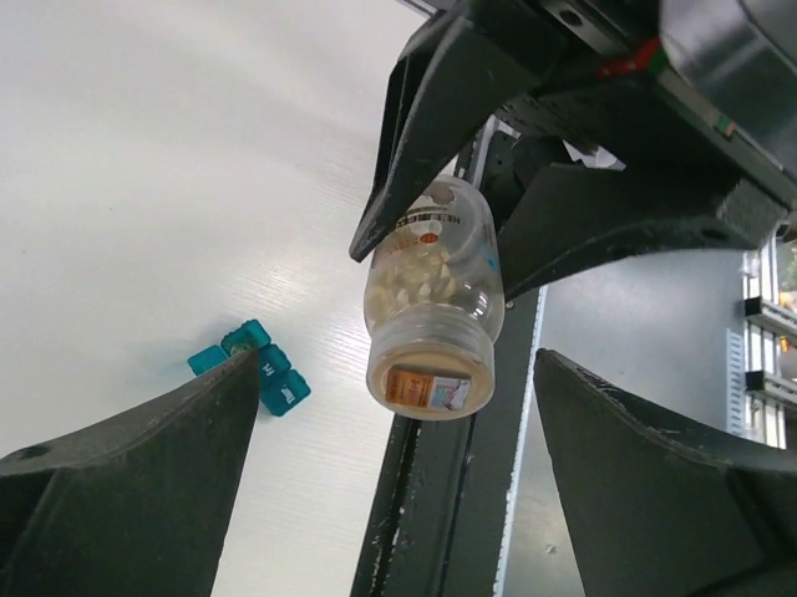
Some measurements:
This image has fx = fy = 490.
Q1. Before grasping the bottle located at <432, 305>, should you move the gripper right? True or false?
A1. true

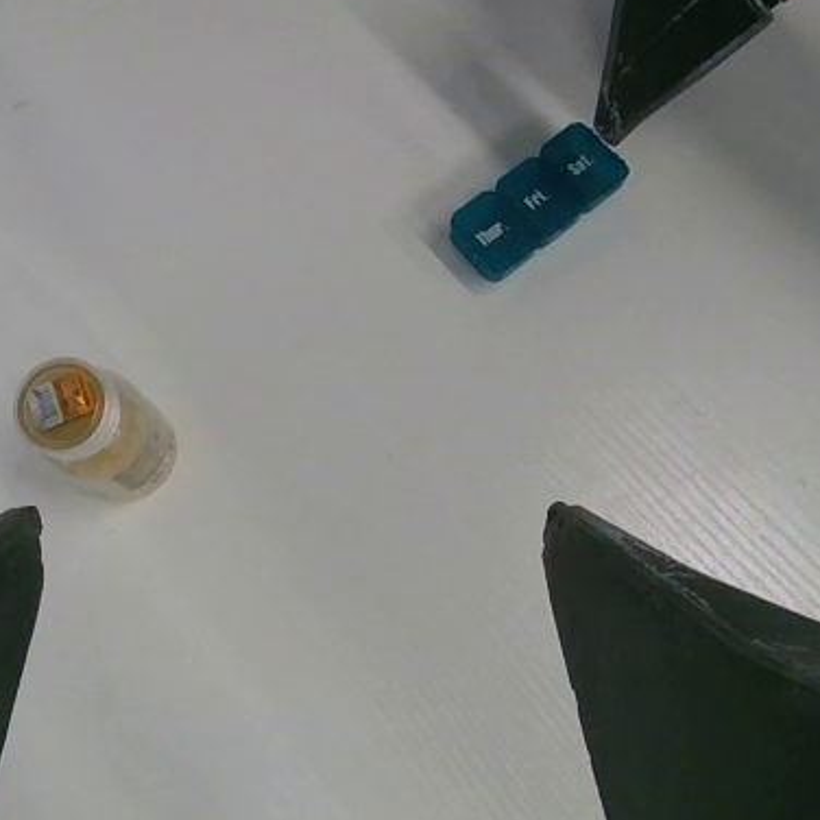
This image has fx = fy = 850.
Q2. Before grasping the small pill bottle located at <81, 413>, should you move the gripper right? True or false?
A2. false

